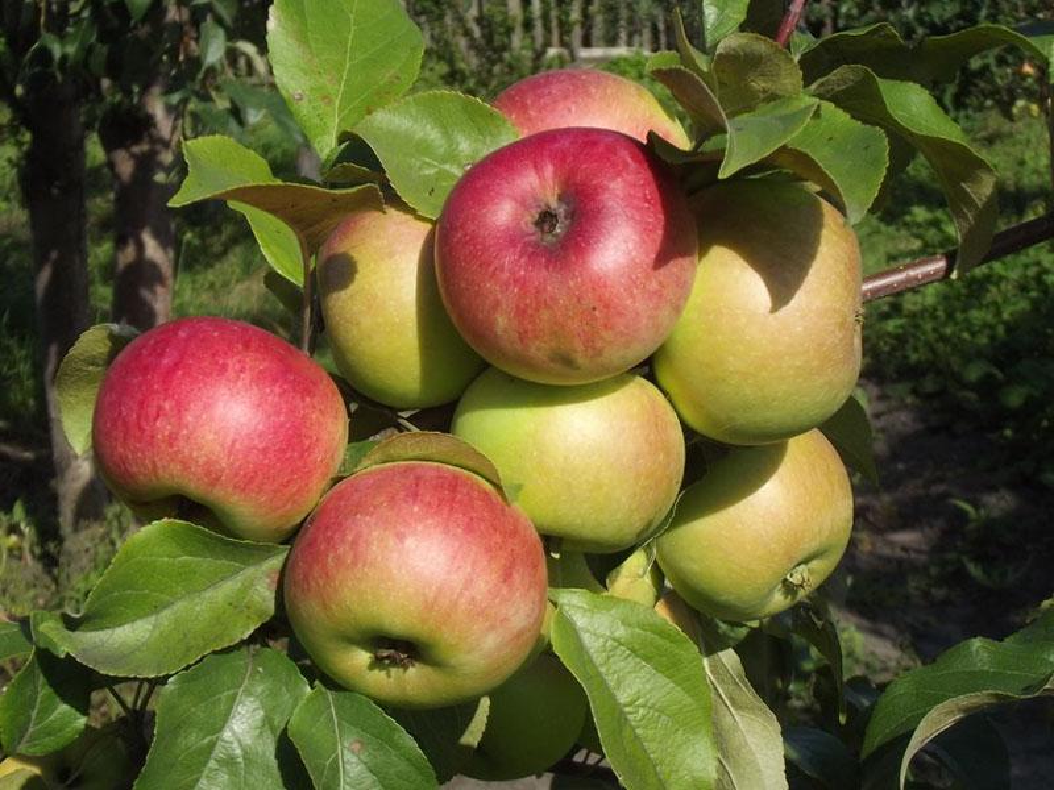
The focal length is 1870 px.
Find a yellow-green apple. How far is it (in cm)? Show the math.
Pixel: (766, 315)
Endpoints: (745, 444), (789, 186)
Apparent span = sqrt((789 - 745)^2 + (444 - 186)^2) = 262 px
Real span ≈ 7.6 cm
Depth = focal length * real span / apparent span = 1870 * 7.6 / 262 = 54.2 cm
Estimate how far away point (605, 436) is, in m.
0.538
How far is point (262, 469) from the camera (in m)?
0.535
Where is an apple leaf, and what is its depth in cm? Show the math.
Pixel: (171, 602)
Endpoints: (55, 644), (287, 549)
Apparent span = sqrt((287 - 55)^2 + (644 - 549)^2) = 251 px
Real span ≈ 7.3 cm
Depth = focal length * real span / apparent span = 1870 * 7.3 / 251 = 54.4 cm
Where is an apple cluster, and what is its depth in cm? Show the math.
Pixel: (531, 402)
Endpoints: (141, 512), (858, 291)
Apparent span = sqrt((858 - 141)^2 + (512 - 291)^2) = 750 px
Real span ≈ 21.7 cm
Depth = focal length * real span / apparent span = 1870 * 21.7 / 750 = 54.1 cm
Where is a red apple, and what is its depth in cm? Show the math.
Pixel: (565, 256)
Endpoints: (452, 316), (679, 192)
Apparent span = sqrt((679 - 452)^2 + (316 - 192)^2) = 259 px
Real span ≈ 7.2 cm
Depth = focal length * real span / apparent span = 1870 * 7.2 / 259 = 52.0 cm
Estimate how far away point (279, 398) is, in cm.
54.1
